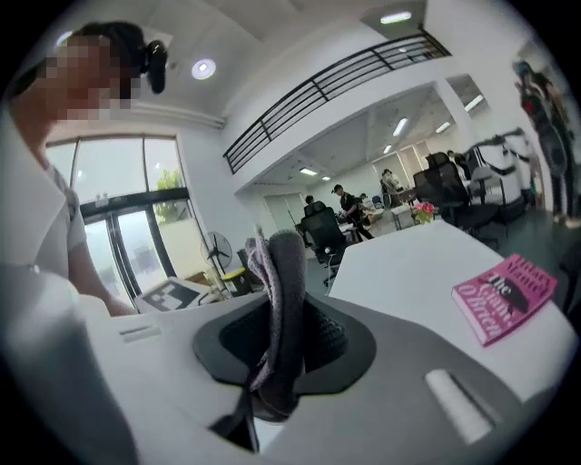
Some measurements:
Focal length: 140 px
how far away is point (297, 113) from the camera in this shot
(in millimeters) 2507
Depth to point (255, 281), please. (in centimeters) 281.7
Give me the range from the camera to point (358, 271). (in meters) 0.546
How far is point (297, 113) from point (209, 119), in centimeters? 287.5
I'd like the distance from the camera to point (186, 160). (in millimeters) 2749
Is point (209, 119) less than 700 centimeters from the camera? Yes
